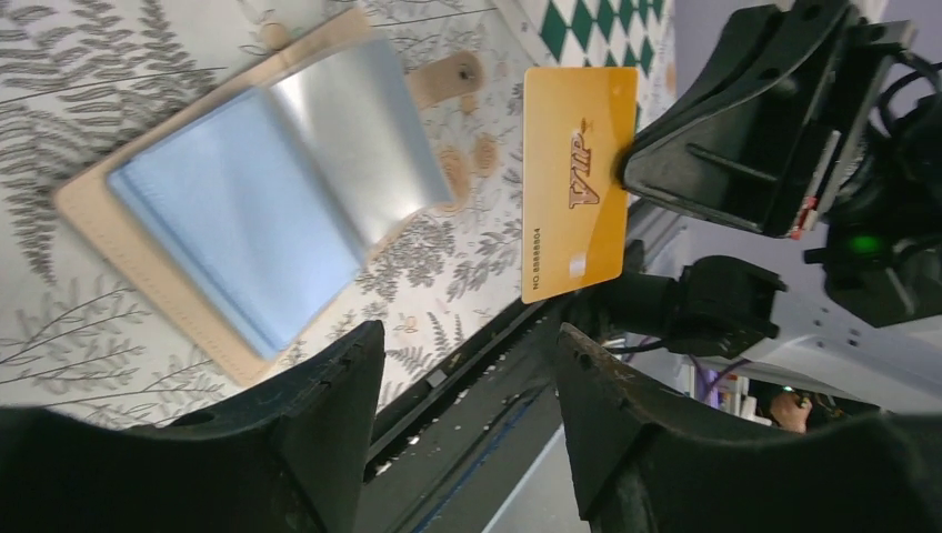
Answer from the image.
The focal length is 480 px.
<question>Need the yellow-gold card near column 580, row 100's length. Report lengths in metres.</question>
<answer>Probably 0.083 metres.</answer>
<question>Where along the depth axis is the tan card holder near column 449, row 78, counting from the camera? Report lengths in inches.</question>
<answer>Its depth is about 9.9 inches.</answer>
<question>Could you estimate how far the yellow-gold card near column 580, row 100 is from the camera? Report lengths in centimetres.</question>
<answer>Approximately 16.9 centimetres.</answer>
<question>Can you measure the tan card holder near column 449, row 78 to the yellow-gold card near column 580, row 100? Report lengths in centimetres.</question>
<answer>It comes to 10.6 centimetres.</answer>
